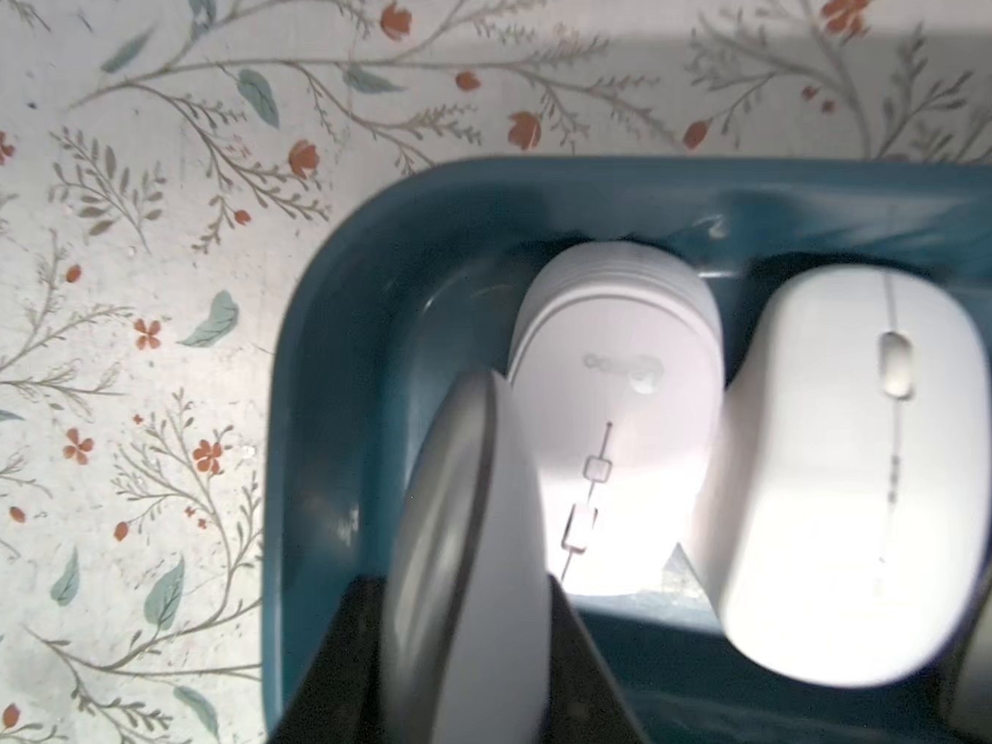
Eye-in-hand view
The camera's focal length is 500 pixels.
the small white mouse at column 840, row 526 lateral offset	right: 3.8 inches
